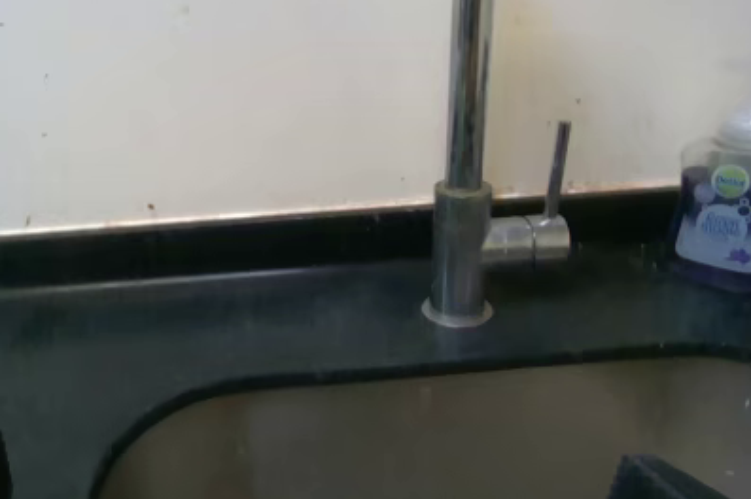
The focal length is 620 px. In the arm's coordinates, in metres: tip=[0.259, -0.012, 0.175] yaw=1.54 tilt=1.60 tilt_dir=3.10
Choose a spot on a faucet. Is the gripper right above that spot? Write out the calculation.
Faucet: at (466, 135)
Where the gripper would land: below the image
Gap right in the image ≈ 0.091 m
Gap up in the image ≈ 0.310 m
Image right, in the arm's axes = (cos(yaw), sin(yaw)) = (cos(1.54), sin(1.54)) = (0.031, 1.000)
Image up, in the arm's axes = (-sin(yaw), cos(yaw)) = (-1.000, 0.031)
Move = gap right · image right + gap up · image up = 0.091 · (0.031, 1.000) + 0.310 · (-1.000, 0.031) = (-0.307, 0.101) m
Goal = tip + move = (0.259, -0.012) + (-0.307, 0.101) = (-0.048, 0.089) m
Distance to move = √((-0.307)² + 0.101²) = 0.323 m
Lined up (within 0.02 m)? 0.323 ≥ 0.02, so no
